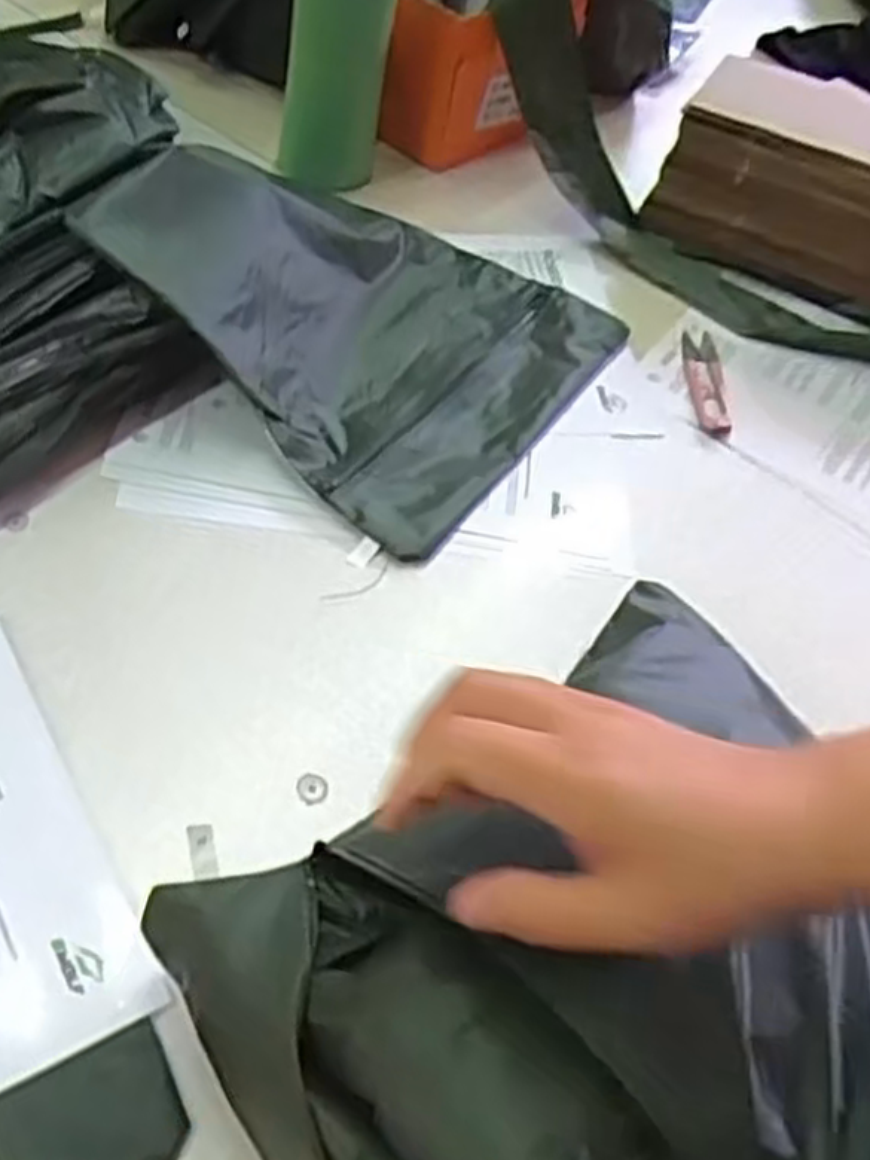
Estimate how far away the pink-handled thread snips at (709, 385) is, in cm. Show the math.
Edges: (702, 334), (719, 439)
Real size ≈ 6.8 cm
Size in pixels = √((719 − 702)² + (439 − 334)²) = 106 px
Focal length ≈ 1080 px
Distance from the camera = focal length × real size ÷ size in pixels = 1080 × 6.8 ÷ 106 = 69.3 cm
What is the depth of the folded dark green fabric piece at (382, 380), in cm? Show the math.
Edges: (169, 147), (517, 466)
Real size ≈ 28.6 cm
Size in pixels = √((517 − 169)² + (466 − 147)²) = 472 px
Distance from the camera = focal length × real size ÷ size in pixels = 1080 × 28.6 ÷ 472 = 65.4 cm
